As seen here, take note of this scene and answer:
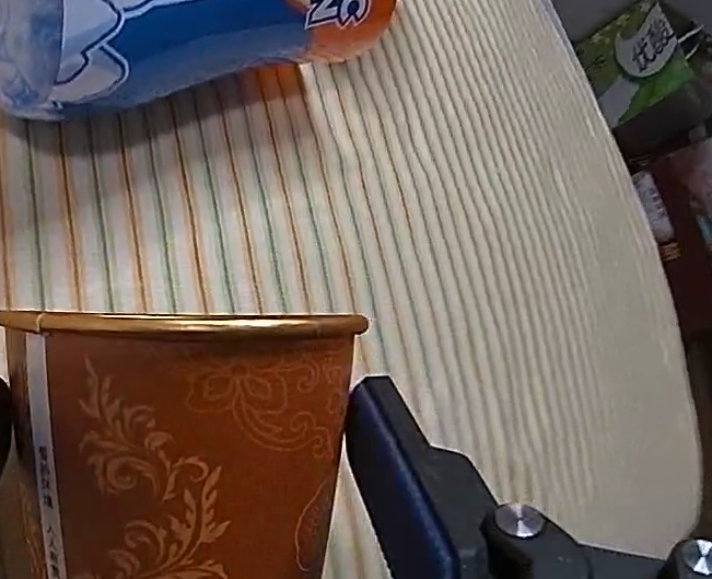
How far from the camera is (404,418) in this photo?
0.111 m

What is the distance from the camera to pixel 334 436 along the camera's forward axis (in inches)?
4.45

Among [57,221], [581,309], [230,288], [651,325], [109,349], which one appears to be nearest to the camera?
[109,349]

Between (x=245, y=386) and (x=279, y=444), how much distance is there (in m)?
0.012

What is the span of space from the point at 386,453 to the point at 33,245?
0.108m

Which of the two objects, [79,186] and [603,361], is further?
[603,361]

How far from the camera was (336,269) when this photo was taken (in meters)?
0.223

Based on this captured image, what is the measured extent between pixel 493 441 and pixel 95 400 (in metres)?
0.189

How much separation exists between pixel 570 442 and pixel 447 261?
4.05 inches

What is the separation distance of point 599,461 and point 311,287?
0.587ft

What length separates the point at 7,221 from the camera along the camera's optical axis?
15.4cm

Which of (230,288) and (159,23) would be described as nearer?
(159,23)

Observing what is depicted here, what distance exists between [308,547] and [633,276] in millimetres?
318

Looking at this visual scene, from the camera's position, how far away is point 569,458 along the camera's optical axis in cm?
28.4

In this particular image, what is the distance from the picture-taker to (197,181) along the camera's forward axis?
197mm

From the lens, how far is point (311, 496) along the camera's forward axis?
0.359 ft

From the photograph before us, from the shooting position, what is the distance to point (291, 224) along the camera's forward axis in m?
0.216

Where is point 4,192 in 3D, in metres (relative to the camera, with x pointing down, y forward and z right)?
(-0.025, 0.155, -0.090)

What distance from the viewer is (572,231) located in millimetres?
341

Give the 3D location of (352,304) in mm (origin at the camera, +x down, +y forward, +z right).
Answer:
(5, 223, -1)

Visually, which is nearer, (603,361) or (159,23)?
(159,23)

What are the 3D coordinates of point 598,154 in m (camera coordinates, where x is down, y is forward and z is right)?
(-0.077, 0.393, 0.153)

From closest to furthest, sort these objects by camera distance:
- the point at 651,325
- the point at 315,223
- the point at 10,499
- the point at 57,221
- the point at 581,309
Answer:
the point at 10,499
the point at 57,221
the point at 315,223
the point at 581,309
the point at 651,325
